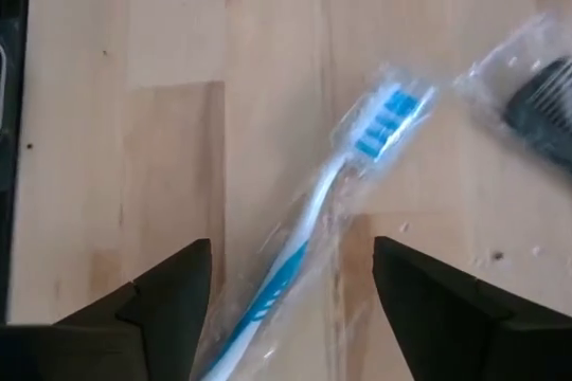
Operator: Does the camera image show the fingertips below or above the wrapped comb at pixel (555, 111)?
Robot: Below.
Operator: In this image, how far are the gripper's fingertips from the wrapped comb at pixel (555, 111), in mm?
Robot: 103 mm.
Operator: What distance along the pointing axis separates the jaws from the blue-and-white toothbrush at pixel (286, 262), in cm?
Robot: 1.5 cm.
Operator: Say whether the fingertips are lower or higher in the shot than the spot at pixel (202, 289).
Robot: Higher.
